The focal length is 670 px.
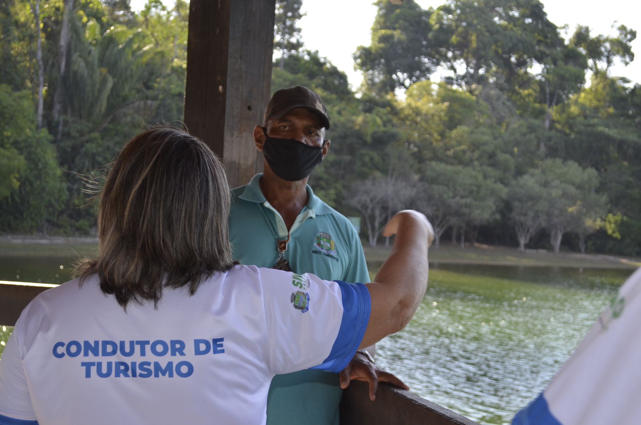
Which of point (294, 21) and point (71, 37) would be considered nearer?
point (71, 37)

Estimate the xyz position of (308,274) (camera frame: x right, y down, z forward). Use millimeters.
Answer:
(-17, 89, 971)

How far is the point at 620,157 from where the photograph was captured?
132ft

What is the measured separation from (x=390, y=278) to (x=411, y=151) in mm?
34467

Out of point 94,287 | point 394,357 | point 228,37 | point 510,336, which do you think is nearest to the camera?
point 94,287

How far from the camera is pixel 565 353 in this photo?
1456cm

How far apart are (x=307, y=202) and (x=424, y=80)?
41.2 meters

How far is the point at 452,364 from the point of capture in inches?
531

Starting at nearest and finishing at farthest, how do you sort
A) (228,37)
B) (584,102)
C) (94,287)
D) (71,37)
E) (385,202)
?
(94,287), (228,37), (71,37), (385,202), (584,102)

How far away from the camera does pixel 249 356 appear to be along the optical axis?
0.91 metres

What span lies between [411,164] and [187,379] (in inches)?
1320

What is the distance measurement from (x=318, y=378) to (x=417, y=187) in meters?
32.4

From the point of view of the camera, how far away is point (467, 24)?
1823 inches

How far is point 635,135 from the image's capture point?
1580 inches

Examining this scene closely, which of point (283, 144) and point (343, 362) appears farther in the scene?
point (283, 144)

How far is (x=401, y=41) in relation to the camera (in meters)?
44.6

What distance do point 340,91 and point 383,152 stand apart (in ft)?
17.5

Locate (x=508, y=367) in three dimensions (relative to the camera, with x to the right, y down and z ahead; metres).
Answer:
(3.85, 3.17, 13.78)

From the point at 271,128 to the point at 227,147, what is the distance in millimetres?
135

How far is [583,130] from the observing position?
40156 mm

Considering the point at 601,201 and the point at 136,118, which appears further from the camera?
the point at 601,201

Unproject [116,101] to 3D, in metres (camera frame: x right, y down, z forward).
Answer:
(-8.33, -4.52, 27.42)

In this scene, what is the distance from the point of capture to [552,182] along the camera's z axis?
118ft
